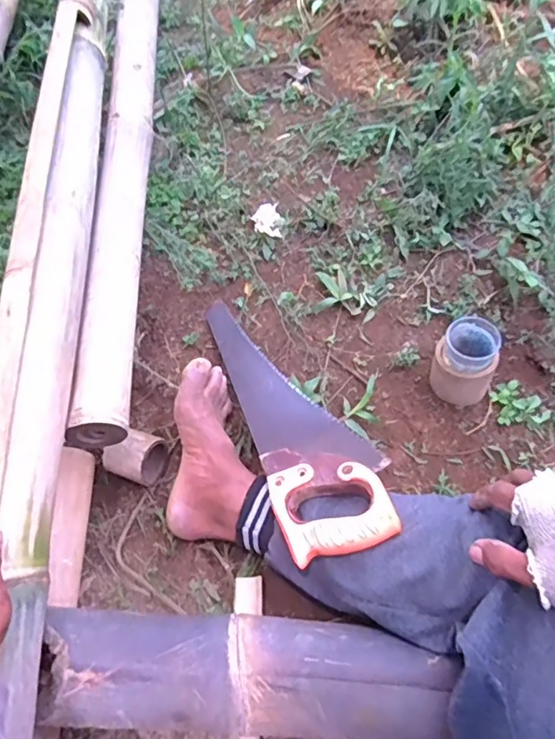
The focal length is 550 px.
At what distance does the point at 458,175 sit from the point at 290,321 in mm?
344

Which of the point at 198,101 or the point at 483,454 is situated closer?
the point at 483,454

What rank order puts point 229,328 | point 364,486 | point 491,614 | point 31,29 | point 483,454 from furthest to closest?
point 31,29 → point 229,328 → point 483,454 → point 364,486 → point 491,614

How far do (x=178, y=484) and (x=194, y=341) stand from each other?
0.805ft

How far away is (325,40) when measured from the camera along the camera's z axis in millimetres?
1141

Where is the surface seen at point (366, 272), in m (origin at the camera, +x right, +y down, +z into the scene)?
(0.142, -0.155, 0.878)

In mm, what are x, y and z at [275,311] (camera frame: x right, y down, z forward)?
(-3, -90, 846)

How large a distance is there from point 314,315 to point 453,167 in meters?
0.314

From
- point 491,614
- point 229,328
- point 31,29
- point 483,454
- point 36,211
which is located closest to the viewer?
point 491,614

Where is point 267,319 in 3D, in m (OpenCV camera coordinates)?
(-0.016, -0.077, 0.843)

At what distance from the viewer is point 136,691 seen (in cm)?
48.4

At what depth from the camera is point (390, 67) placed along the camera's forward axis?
106.6 cm

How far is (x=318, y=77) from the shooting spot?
1098 mm

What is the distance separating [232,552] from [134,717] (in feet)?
0.685

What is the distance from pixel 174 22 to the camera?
48.94 inches

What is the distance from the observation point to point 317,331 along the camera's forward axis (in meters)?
0.834

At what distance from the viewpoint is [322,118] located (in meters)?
1.051

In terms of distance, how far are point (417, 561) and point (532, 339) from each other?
1.418 feet

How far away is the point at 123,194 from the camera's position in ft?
2.439

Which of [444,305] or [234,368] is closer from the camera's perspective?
[234,368]

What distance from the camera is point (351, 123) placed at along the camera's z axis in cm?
102.3

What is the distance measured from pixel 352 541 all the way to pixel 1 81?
103.7cm

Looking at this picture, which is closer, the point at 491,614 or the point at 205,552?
the point at 491,614
